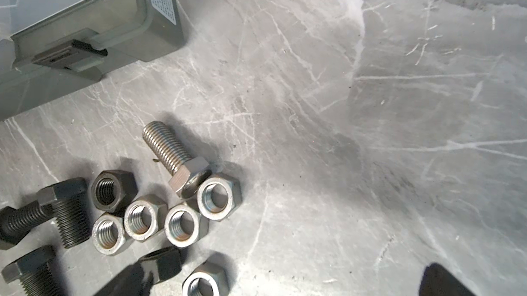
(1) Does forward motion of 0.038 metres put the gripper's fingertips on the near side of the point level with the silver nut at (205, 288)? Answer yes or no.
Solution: yes
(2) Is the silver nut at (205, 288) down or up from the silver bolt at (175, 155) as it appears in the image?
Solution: down
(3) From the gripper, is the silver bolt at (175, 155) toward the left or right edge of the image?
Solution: left
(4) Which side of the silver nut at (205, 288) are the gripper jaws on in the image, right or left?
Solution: right
